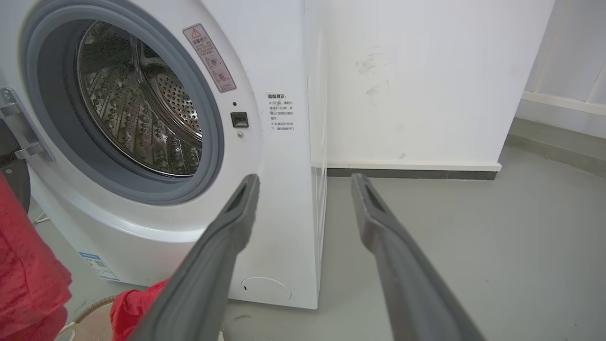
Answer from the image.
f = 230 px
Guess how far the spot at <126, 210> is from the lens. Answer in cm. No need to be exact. 47
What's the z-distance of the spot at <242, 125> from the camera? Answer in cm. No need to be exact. 33
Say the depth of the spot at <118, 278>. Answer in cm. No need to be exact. 61
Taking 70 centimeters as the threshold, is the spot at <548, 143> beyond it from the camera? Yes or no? yes
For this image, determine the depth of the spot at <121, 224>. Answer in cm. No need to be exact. 48
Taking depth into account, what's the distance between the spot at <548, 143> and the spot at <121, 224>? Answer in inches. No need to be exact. 65
